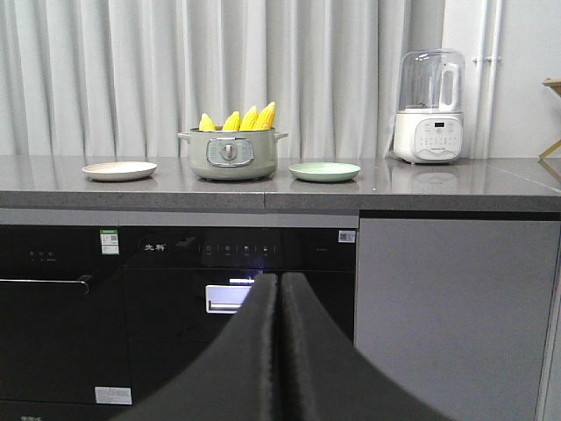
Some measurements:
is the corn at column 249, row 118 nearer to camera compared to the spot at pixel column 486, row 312 No.
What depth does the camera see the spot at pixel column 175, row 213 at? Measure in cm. 108.1
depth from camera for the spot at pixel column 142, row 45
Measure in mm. 1645
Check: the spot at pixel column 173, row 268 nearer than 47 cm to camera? No.
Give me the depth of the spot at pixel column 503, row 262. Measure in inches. 41.5
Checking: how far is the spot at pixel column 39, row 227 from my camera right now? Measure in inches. 43.8
